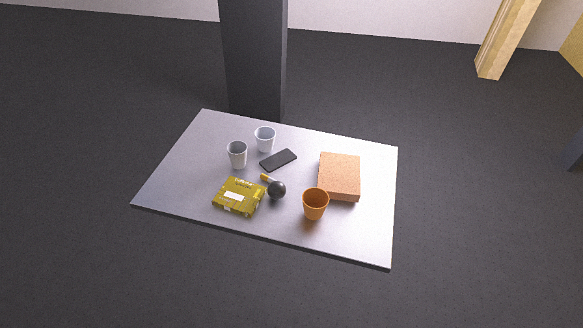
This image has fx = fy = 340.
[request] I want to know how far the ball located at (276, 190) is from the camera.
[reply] 3.8ft.
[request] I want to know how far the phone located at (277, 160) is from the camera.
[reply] 4.3ft.
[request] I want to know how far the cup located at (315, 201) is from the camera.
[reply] 3.8ft.
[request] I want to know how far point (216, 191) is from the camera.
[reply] 4.0ft.
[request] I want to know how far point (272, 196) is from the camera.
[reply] 3.8ft.
